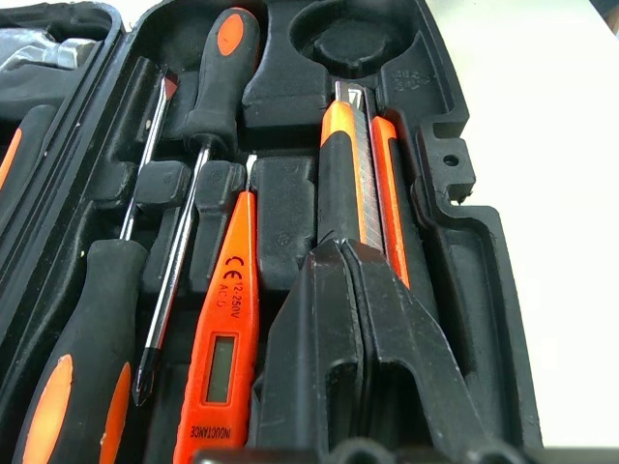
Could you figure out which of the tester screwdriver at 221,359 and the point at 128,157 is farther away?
point at 128,157
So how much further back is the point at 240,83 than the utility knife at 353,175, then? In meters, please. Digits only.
0.039
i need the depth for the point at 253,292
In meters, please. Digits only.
0.115
